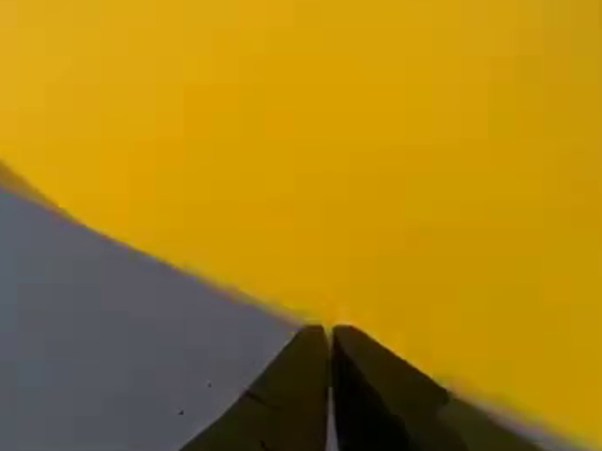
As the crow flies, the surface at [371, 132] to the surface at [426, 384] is 0.086 m.
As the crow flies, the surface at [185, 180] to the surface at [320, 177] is 0.035 m.
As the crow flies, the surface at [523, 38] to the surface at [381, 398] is 0.124 m.
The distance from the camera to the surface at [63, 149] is 0.148 m.
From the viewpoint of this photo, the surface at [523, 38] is 0.159 m away.
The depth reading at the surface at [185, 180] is 0.145 m.
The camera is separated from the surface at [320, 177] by 0.146 m.
